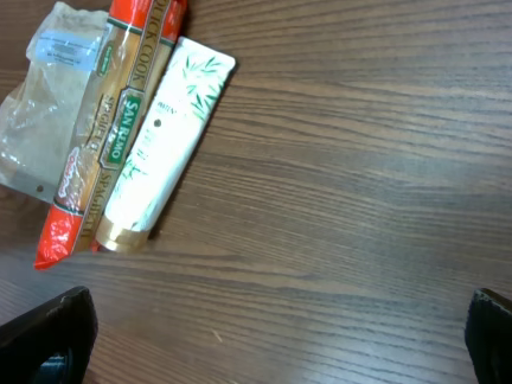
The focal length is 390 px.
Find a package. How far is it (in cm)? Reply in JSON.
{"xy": [19, 158], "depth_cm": 43.3}
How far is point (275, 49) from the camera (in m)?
0.34
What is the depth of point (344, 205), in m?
0.32
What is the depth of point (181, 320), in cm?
39.1
